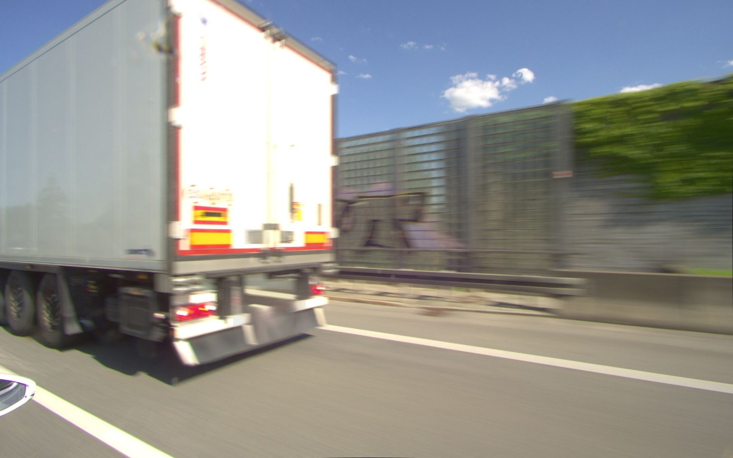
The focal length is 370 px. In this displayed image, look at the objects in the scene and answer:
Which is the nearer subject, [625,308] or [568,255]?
[625,308]

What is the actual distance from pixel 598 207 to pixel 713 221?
1.96 metres

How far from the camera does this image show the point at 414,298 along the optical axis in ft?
28.6

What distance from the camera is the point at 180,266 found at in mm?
3490

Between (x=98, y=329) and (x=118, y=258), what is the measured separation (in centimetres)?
104

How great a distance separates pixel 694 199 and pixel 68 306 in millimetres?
10859

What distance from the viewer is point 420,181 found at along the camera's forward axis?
987 centimetres

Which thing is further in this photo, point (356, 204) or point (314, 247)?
point (356, 204)

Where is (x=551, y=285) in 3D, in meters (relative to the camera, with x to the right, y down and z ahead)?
(3.48, 0.90, 7.10)

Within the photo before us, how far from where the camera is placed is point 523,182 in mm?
8662

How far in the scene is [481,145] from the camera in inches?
365

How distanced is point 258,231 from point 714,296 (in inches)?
275

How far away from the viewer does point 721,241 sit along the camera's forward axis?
289 inches

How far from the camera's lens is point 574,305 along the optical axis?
685 cm

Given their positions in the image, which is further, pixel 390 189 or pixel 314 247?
pixel 390 189

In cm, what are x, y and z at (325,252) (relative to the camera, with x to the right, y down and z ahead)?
(-47, 18, 426)

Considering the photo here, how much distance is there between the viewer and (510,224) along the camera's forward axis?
880 cm

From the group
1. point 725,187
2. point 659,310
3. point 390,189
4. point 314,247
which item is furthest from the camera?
point 390,189

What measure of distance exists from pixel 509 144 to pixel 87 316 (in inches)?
339

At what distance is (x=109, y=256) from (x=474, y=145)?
25.6ft

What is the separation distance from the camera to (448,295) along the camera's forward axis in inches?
333

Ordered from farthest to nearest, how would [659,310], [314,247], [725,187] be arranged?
[725,187] → [659,310] → [314,247]

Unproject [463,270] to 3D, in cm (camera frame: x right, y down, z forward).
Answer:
(251, 87, 978)
